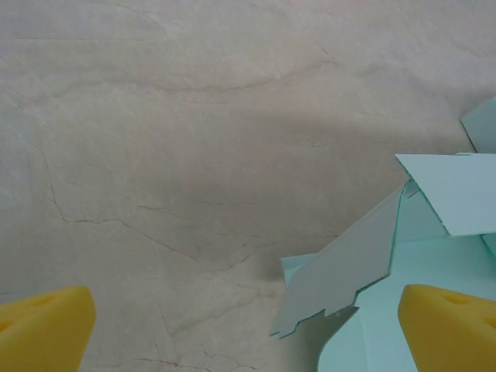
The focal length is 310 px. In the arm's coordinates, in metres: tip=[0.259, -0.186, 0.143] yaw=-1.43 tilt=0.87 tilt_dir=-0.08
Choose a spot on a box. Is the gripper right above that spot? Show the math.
Box: pixel (449, 201)
Where the gripper would land: (198, 307)
Offset right in the image ≈ 0.071 m
Offset up in the image ≈ 0.032 m
Image right, in the arm's axes = (cos(yaw), sin(yaw)) = (cos(-1.43), sin(-1.43)) = (0.140, -0.990)
Image up, in the arm's axes = (-sin(yaw), cos(yaw)) = (0.990, 0.140)
Move = offset right × image right + offset up × image up = 0.071 × (0.140, -0.990) + 0.032 × (0.990, 0.140) = (0.042, -0.066) m
Goal = tip + move = (0.259, -0.186) + (0.042, -0.066) = (0.301, -0.252) m
Length of the move = √(0.042² + (-0.066)²) = 0.078 m
Lined up (within 0.02 m)? 0.078 ≥ 0.02, so no
